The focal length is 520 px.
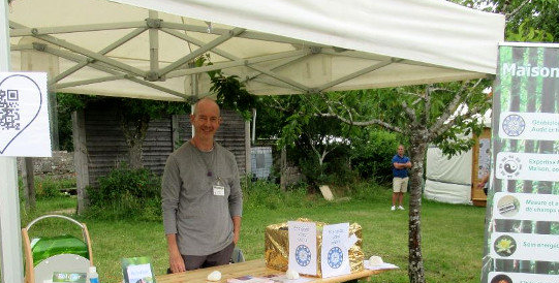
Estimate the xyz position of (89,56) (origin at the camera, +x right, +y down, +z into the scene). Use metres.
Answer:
(-1.25, -0.56, 3.45)

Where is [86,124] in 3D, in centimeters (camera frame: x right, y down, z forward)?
(-352, -31, 961)

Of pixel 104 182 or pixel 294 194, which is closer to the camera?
pixel 104 182

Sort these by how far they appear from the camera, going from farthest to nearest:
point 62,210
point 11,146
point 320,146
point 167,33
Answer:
1. point 320,146
2. point 62,210
3. point 167,33
4. point 11,146

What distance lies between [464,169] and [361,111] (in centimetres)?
804

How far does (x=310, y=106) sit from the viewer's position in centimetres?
530

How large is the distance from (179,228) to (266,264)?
23.1 inches

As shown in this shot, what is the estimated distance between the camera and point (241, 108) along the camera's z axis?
4.01 metres

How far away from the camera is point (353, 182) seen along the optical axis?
1342 centimetres

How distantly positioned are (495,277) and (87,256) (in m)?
2.02

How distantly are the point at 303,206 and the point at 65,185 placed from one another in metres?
7.36

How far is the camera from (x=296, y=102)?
5.93 m

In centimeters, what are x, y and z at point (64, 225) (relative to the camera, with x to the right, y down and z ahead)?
(-348, 137, 855)

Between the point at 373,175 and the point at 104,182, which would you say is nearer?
the point at 104,182

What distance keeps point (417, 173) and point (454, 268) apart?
7.21 feet

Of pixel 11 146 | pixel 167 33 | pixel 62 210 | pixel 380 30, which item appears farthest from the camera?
pixel 62 210

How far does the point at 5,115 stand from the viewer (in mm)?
1561

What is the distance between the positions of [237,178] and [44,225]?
6210 mm

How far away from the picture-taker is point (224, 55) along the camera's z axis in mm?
3936

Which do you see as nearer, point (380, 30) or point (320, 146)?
point (380, 30)

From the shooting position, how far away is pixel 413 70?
3443 millimetres

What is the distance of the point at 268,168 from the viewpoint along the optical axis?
12.7 metres

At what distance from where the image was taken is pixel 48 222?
28.6 feet
